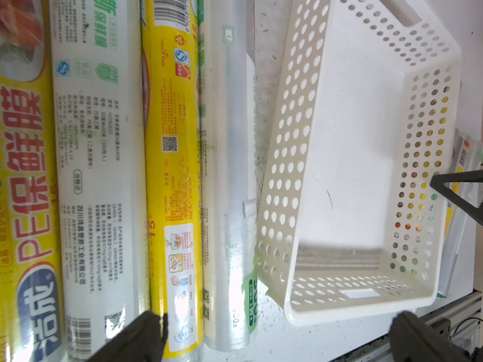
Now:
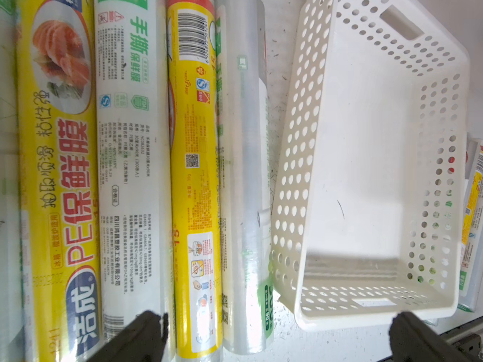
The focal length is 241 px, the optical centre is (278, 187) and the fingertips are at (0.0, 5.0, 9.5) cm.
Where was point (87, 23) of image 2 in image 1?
out of view
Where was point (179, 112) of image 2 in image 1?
[154, 87]
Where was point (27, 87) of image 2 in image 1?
out of view
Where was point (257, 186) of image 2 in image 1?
[243, 174]
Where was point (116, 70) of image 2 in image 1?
[76, 31]
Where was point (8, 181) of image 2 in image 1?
out of view
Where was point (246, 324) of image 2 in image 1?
[229, 320]
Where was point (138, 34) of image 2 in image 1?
out of view
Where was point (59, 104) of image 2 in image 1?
[1, 68]
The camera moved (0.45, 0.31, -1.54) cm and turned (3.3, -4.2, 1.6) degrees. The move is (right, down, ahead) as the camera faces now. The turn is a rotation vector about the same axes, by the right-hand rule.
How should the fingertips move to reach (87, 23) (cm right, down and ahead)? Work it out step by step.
In image 1: out of view, so can't triangulate
Depth by eye ~ 17.1 cm
Right of the camera ~ -13.6 cm
Down from the camera ~ -11.0 cm
From the fingertips = (right, down, depth) - fingertips = (-13.6, -11.0, 17.1) - (0.0, 5.0, 9.5) = (-13.6, -16.0, 7.6) cm
Would the fingertips close on that exact spot? no
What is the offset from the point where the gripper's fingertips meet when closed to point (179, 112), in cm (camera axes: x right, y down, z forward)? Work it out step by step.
In image 1: (154, 87)
Lens distortion: small
With the camera's turn undone = (154, 87) rotated by (-3.3, 4.2, -1.6) degrees = (175, 109)
Disparity in x = 175 - 179 = -4 px, too small to triangulate
Depth by eye ~ 19.7 cm
Right of the camera ~ -8.1 cm
Down from the camera ~ -5.7 cm
From the fingertips = (right, down, depth) - fingertips = (-8.1, -5.7, 19.7) - (0.0, 5.0, 9.5) = (-8.1, -10.7, 10.2) cm
Would the fingertips close on that exact spot? no
